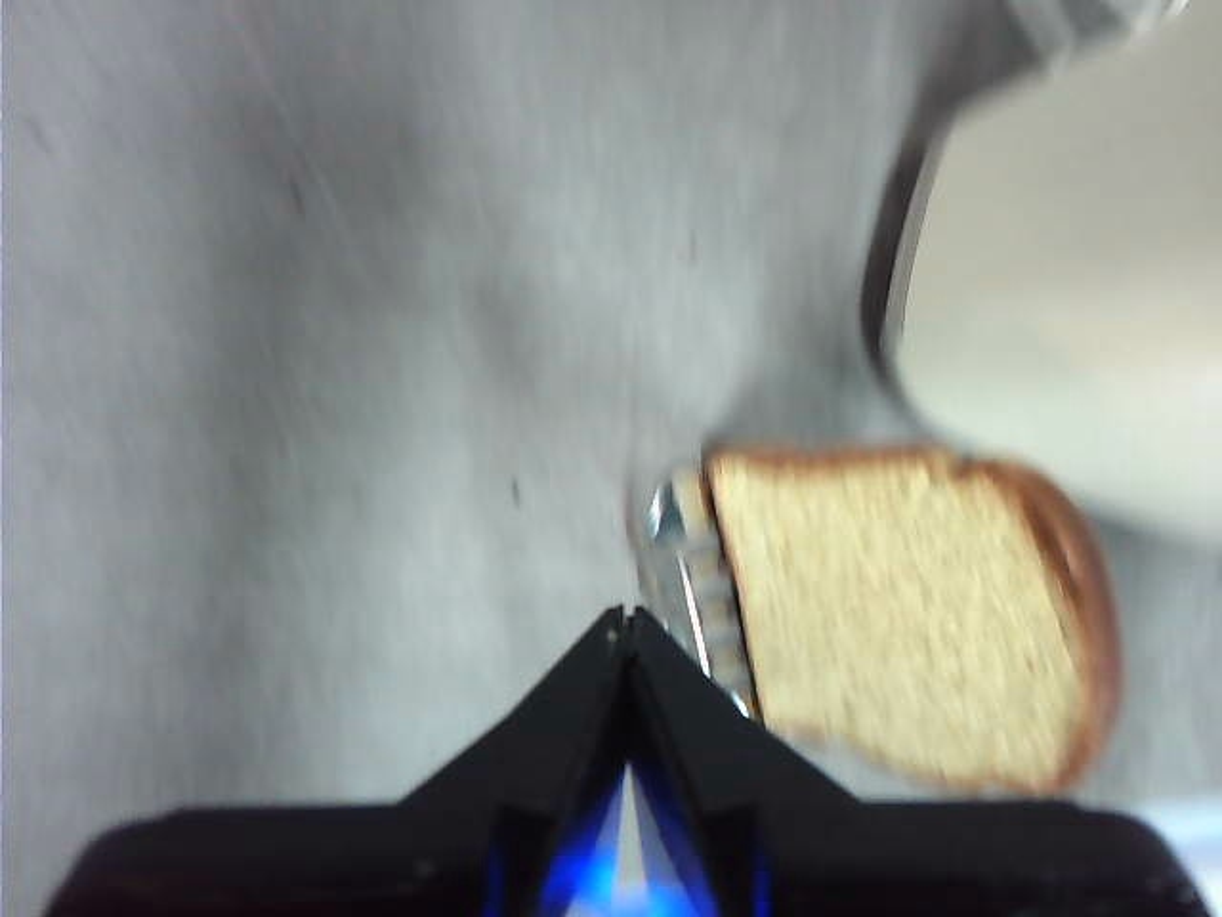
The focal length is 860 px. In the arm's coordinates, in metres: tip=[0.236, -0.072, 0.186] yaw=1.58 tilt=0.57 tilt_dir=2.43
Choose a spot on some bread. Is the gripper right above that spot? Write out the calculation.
Bread: pixel (927, 602)
Going straight down, the gripper lands at: (425, 569)
Error right in the image: about 0.132 m
Error up in the image: about -0.009 m
Image right, in the arm's axes = (cos(yaw), sin(yaw)) = (cos(1.58), sin(1.58)) = (-0.009, 1.000)
Image up, in the arm's axes = (-sin(yaw), cos(yaw)) = (-1.000, -0.009)
Move = error right * image right + error up * image up = 0.132 * (-0.009, 1.000) + (-0.009) * (-1.000, -0.009) = (0.008, 0.132) m
New position = tip + move = (0.236, -0.072) + (0.008, 0.132) = (0.244, 0.060) m
Distance to move = sqrt(0.008^2 + 0.132^2) = 0.132 m
Lined up (within 0.02 m)? 0.132 >= 0.02, so no
